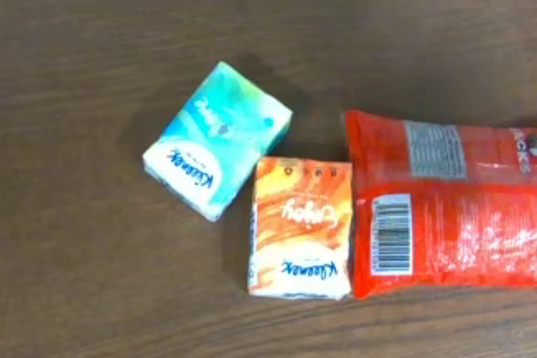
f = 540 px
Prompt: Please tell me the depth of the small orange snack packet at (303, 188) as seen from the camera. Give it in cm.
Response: 29.2cm.

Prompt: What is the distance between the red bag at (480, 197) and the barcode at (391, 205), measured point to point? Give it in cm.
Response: 5.0cm.

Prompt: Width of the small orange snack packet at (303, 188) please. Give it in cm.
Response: 5.3cm.

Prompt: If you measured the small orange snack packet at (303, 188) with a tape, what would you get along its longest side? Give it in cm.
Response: 7.5cm.

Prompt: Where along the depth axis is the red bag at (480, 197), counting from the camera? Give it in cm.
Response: 29.2cm.

